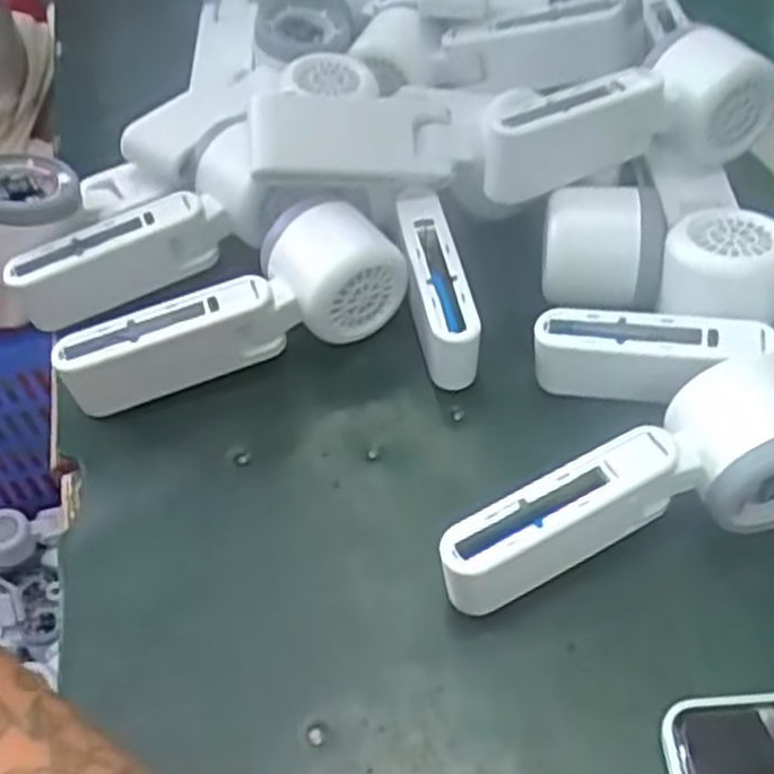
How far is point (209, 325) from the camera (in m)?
0.393
